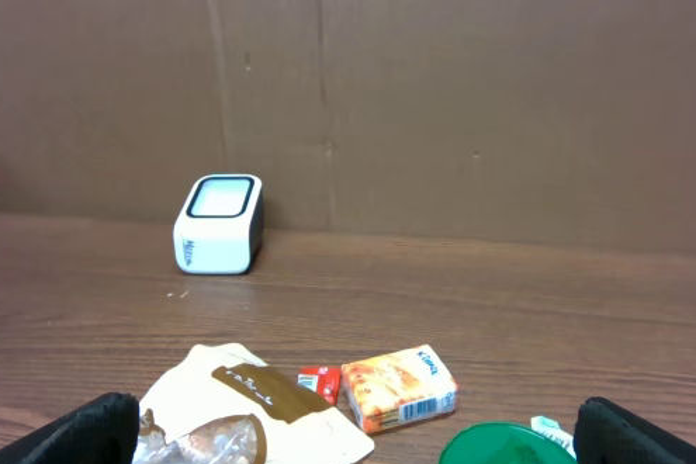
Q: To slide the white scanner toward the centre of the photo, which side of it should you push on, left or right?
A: left
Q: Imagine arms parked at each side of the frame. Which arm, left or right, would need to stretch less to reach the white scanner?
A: left
